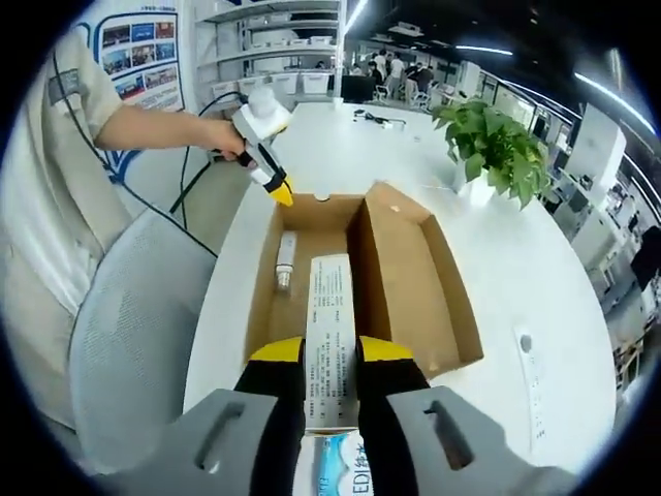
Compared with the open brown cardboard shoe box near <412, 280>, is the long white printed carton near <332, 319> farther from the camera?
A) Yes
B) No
B
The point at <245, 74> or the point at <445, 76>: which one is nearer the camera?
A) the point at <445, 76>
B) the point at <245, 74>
B
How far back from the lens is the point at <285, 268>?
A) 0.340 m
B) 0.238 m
A
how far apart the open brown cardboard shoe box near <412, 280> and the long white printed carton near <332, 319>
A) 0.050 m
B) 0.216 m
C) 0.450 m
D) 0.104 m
B
